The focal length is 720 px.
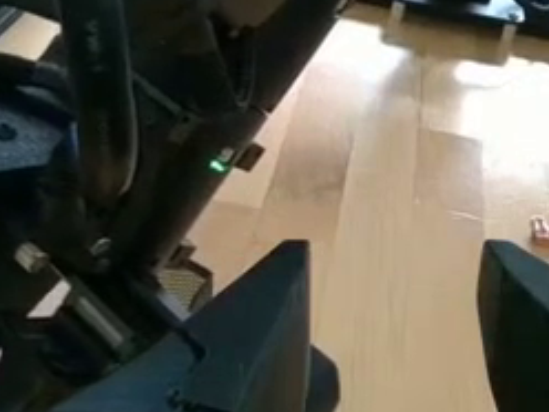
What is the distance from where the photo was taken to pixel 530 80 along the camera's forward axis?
0.592 meters

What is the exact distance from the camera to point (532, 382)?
0.084 m

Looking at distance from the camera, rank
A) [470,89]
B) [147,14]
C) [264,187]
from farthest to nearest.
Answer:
[470,89] > [264,187] > [147,14]

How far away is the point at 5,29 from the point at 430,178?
0.350 meters

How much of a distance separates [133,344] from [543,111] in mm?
452

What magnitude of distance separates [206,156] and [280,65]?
0.113 ft

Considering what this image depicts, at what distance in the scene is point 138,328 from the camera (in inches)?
8.01

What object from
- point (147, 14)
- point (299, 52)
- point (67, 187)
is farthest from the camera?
point (299, 52)

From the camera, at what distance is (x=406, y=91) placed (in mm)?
560

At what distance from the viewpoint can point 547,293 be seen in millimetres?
83

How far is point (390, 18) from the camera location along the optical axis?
0.648 meters

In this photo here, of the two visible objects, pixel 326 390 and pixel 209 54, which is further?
pixel 326 390

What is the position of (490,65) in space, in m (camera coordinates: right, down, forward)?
(0.187, -0.122, 0.605)

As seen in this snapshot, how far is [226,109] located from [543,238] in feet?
1.008

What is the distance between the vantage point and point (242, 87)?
20.0 centimetres

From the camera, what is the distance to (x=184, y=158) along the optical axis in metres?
0.201

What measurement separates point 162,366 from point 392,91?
51.1 cm

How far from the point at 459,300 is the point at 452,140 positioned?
0.506ft

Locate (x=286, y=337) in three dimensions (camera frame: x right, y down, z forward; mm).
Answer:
(1, 15, 83)

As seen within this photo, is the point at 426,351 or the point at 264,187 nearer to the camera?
the point at 426,351

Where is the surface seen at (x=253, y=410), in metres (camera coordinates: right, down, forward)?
(-0.002, 0.019, 0.069)

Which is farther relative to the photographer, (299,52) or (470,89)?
(470,89)

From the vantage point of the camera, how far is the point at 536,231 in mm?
451
